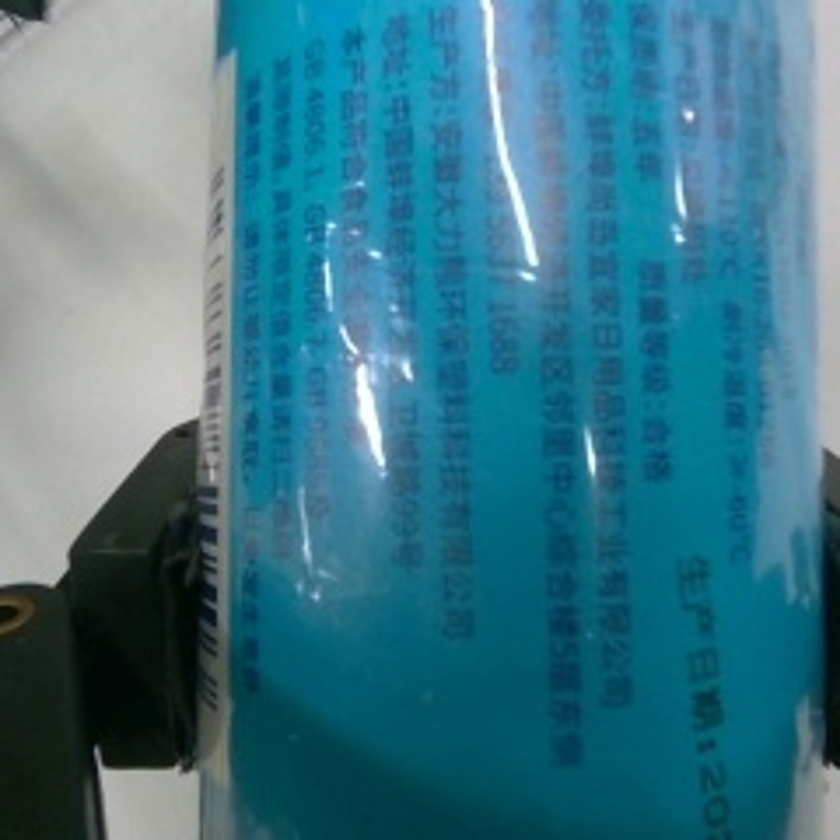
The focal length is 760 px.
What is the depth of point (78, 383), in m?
0.230
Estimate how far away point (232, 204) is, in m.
0.066
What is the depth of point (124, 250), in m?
0.240
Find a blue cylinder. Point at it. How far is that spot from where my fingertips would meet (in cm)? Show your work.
Where the fingertips would meet: at (471, 463), depth ≈ 11.2 cm
Blue cylinder: at (512, 351), depth ≈ 5.6 cm
Ahead = object depth − fingertip depth = 5.6 − 11.2 = -5.6 cm
Right of the fingertips ≈ -0.1 cm
Down from the fingertips ≈ -1.2 cm
Straight-line distance = √(ahead² + right² + down²) = √((-5.6)² + (-0.1)² + (-1.2)²) = 5.7 cm
